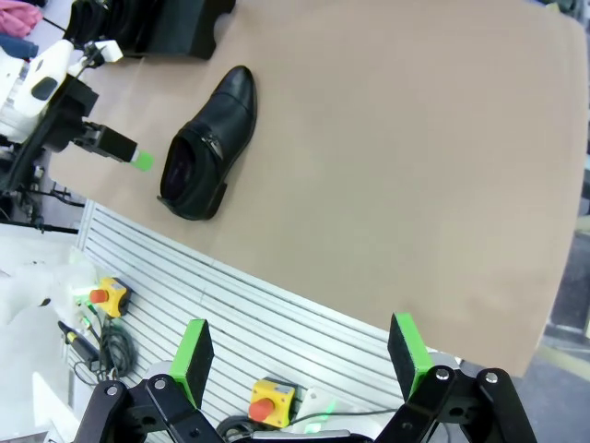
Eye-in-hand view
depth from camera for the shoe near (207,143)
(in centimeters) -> 47.7 cm
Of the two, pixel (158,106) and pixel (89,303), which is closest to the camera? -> Pixel (158,106)
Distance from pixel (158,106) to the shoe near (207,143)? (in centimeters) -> 25.4 cm
